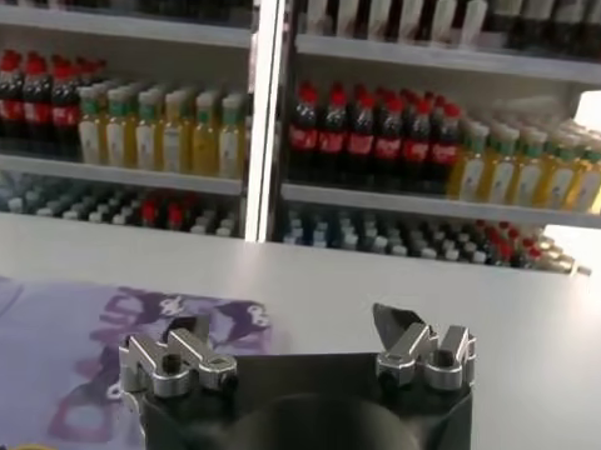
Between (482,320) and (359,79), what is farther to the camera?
(359,79)

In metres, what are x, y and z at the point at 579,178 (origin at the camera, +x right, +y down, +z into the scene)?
(0.697, -0.118, 1.063)

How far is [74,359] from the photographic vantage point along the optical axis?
0.954ft

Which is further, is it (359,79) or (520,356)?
(359,79)

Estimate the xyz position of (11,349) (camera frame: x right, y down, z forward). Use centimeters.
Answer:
(-21.3, 9.2, 29.4)

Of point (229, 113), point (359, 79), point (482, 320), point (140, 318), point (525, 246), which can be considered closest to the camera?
point (140, 318)

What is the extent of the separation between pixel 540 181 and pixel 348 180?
487 mm

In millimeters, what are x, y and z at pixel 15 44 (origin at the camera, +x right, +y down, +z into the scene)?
(-917, -581, 1293)

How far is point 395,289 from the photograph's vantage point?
0.484 metres

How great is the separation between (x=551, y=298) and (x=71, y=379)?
1.679ft

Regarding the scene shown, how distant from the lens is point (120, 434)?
255mm

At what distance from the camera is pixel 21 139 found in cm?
105.8

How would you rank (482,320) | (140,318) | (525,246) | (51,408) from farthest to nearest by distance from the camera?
(525,246)
(482,320)
(140,318)
(51,408)

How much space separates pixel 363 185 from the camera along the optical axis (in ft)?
3.589

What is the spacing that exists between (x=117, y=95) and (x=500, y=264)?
108.9 centimetres

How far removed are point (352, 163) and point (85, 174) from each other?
68.9 cm

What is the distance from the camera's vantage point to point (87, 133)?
104.1 cm

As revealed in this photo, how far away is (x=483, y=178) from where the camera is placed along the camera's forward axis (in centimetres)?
107.9

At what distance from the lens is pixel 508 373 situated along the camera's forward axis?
0.369 metres

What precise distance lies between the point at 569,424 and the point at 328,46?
88.9 cm

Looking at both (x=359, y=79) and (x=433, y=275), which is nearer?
(x=433, y=275)

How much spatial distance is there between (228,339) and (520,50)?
3.399ft

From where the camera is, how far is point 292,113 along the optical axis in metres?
1.032
